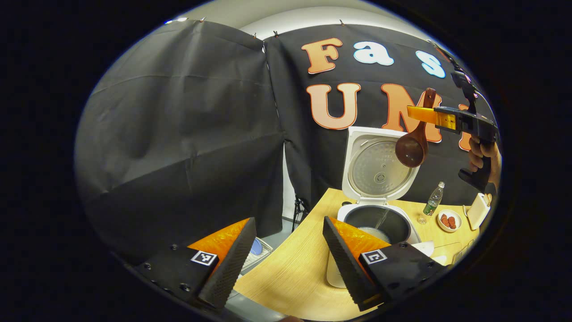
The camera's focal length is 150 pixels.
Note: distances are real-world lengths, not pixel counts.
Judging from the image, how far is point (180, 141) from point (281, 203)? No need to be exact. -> ~37 inches
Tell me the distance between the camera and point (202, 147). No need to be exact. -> ~19 inches
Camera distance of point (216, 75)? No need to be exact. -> ~19 inches
